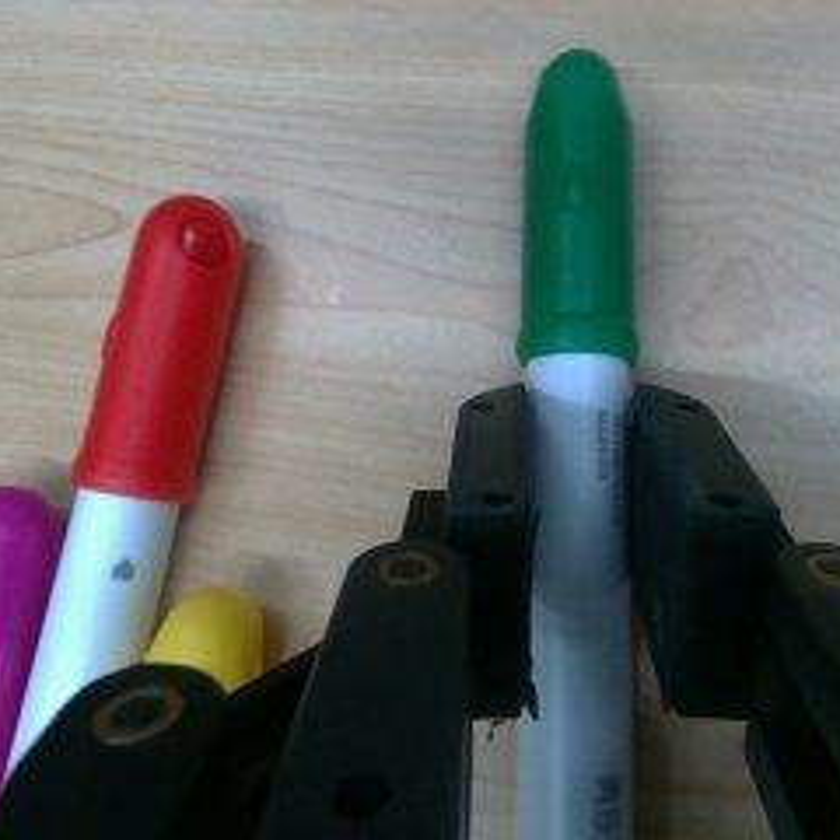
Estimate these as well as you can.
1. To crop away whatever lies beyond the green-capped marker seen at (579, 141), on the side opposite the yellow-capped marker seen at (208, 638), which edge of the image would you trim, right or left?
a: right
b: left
a
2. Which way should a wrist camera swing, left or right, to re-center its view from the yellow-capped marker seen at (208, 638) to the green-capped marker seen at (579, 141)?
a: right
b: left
a
